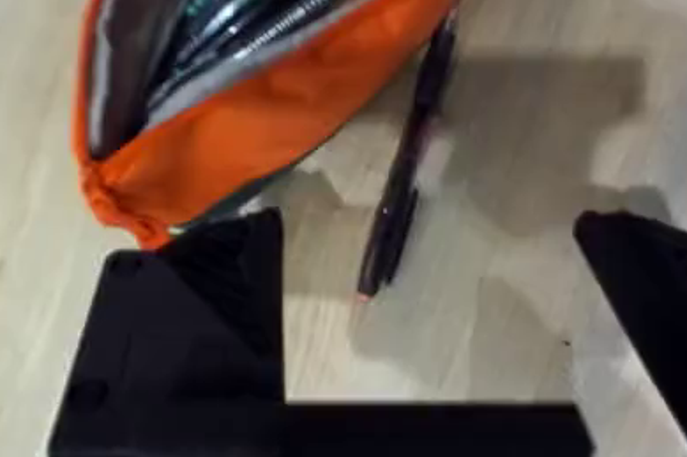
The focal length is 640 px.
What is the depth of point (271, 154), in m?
0.276
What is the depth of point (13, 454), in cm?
35.1
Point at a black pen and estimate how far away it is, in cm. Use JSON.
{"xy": [401, 194], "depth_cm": 30.0}
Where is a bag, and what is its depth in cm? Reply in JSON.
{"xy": [166, 170], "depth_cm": 25.0}
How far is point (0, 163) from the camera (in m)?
0.352
